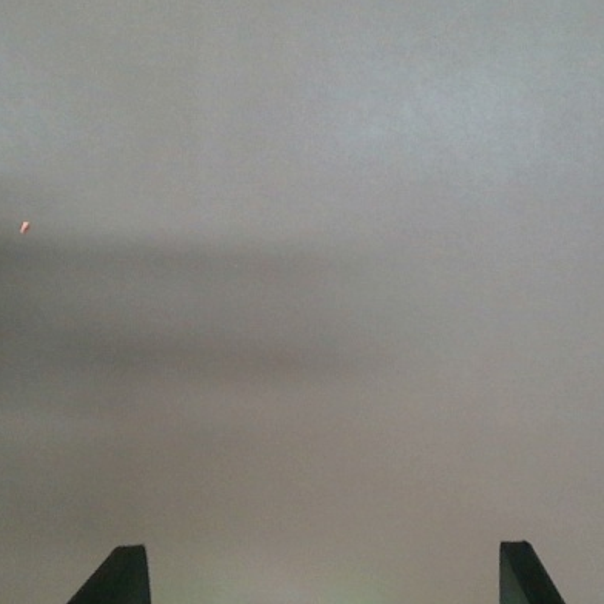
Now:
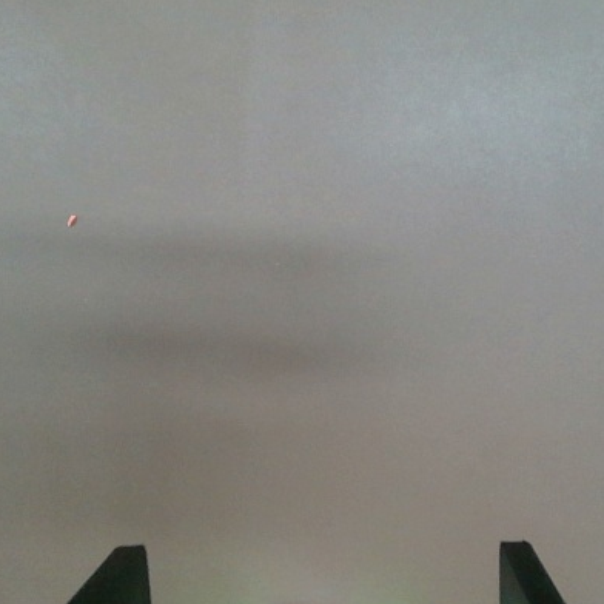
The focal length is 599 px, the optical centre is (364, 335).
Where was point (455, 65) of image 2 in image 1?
[406, 64]
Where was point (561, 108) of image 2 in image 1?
[512, 105]
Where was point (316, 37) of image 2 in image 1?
[267, 38]
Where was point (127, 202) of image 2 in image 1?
[81, 208]
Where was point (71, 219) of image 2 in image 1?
[24, 226]
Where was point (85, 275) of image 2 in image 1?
[41, 282]
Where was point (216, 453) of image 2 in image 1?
[181, 458]
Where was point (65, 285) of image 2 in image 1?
[20, 293]
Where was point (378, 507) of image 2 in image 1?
[346, 506]
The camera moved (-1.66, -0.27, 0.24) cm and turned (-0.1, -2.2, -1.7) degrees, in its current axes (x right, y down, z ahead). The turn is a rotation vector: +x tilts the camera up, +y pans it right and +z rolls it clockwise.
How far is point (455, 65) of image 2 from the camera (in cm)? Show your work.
Same point in image 1: (406, 64)
Lens distortion: small
With the camera's turn undone = (406, 64) rotated by (0.1, 2.2, 1.7) degrees = (437, 63)
Disparity in x = 437 - 455 = -18 px
Pixels from centre = 437 - 364 = 73 px
Depth = (focal length * move right - pixels from centre * move ahead) / disparity = (599 * (-1.66) - 73 * 0.24) / (-18) = (-994.34 - 17.52) / (-18) = -1011.86 / (-18) = 56.2 cm
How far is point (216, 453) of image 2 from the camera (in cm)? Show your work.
Same point in image 1: (181, 458)
Lens distortion: small
With the camera's turn undone = (181, 458) rotated by (0.1, 2.2, 1.7) degrees = (202, 450)
Disparity in x = 202 - 216 = -14 px
Pixels from centre = 202 - 364 = -162 px
Depth = (focal length * move right - pixels from centre * move ahead) / disparity = (599 * (-1.66) - (-162) * 0.24) / (-14) = (-994.34 - (-38.88)) / (-14) = -955.46 / (-14) = 68.2 cm
